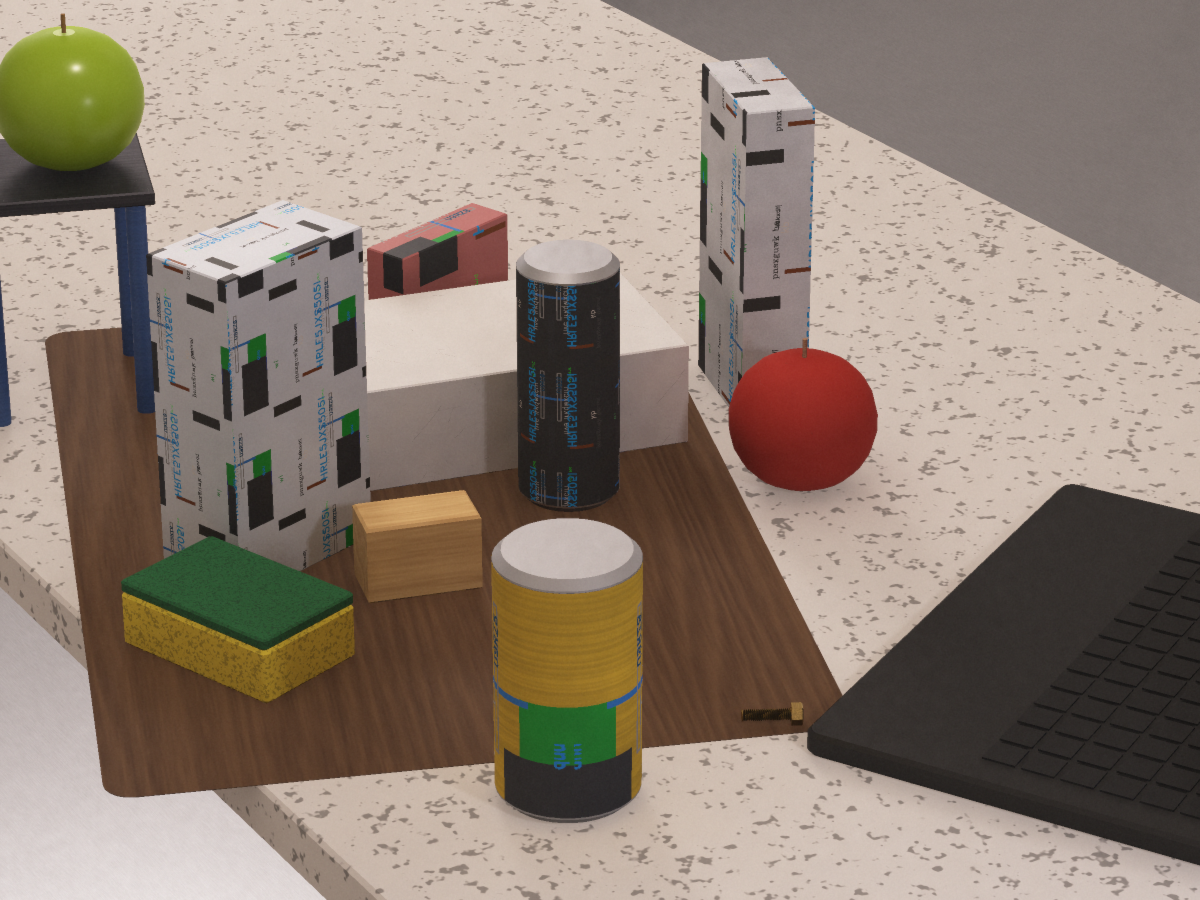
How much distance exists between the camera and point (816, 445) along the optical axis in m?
1.869

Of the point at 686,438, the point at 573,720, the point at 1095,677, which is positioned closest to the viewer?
the point at 573,720

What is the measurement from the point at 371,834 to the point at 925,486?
44.0 centimetres

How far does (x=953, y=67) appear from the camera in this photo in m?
4.606

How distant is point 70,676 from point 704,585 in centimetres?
147.2

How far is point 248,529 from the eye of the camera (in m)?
1.788

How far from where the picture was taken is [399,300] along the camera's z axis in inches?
78.39

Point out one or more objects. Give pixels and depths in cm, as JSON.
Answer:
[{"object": "can", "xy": [568, 374], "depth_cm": 184.9}]

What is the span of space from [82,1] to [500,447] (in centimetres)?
84.0

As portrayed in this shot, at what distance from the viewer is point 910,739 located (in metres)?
1.654

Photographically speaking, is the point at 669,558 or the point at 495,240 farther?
the point at 495,240

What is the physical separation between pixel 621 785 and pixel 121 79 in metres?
0.543

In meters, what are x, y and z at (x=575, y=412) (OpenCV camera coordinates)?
(-0.013, -0.019, 1.859)

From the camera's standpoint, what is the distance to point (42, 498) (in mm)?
1903

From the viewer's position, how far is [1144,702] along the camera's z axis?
1683mm

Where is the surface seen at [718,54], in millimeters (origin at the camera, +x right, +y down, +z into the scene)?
(151, -505, 4650)

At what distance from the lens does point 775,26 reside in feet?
15.578

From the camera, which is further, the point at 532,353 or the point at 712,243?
the point at 712,243
